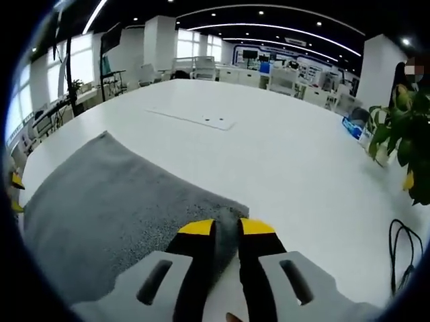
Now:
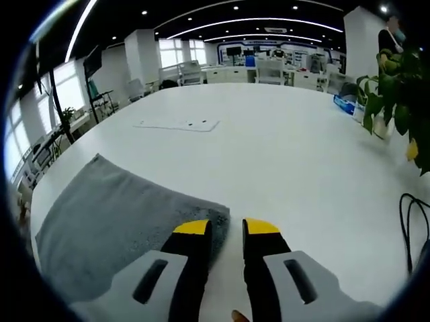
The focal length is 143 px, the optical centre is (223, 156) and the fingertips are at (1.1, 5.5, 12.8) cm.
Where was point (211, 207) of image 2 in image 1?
[233, 206]
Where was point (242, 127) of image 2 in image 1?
[257, 131]
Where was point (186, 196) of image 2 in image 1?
[204, 191]
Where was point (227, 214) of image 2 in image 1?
[246, 213]
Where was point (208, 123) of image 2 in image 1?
[225, 121]
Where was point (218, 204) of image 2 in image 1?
[239, 204]
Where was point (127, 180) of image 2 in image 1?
[139, 165]
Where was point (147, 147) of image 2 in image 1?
[161, 134]
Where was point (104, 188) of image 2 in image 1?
[109, 169]
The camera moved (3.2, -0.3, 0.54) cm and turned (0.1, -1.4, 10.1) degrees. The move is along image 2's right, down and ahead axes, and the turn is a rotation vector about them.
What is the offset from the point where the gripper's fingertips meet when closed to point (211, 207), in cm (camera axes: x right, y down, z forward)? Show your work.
Match in image 1: (233, 206)
Lens distortion: small
Corrected for the turn = (233, 206) rotated by (-0.1, 1.4, -10.1) degrees = (245, 204)
Disparity in x = 245 − 211 = 34 px
Pixels from centre = 245 − 223 = 22 px
Depth = (focal length × move right − pixels from centre × move ahead) / disparity = (143 × 3.2 − 22 × 0.54) / 34 = (457.6 − 11.88) / 34 = 445.72 / 34 = 13.1 cm
Right of the camera ≈ -1.1 cm
Down from the camera ≈ 4.9 cm
Offset = (right, down, depth) − fingertips = (-1.1, 4.9, 13.1) − (1.1, 5.5, 12.8) = (-2.2, -0.6, 0.3) cm
Between the fingers? maybe
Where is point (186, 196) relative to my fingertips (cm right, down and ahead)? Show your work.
Match in image 1: (204, 191)
Lens distortion: small
Corrected for the turn = (204, 191) rotated by (-0.1, 1.4, -10.1) degrees = (214, 194)
Disparity in x = 214 − 186 = 28 px
Pixels from centre = 214 − 223 = -9 px
Depth = (focal length × move right − pixels from centre × move ahead) / disparity = (143 × 3.2 − (-9) × 0.54) / 28 = (457.6 − (-4.86)) / 28 = 462.46 / 28 = 16.5 cm
Right of the camera ≈ -4.5 cm
Down from the camera ≈ 4.9 cm
Offset = (right, down, depth) − fingertips = (-4.5, 4.9, 16.5) − (1.1, 5.5, 12.8) = (-5.6, -0.6, 3.7) cm
Between the fingers? no
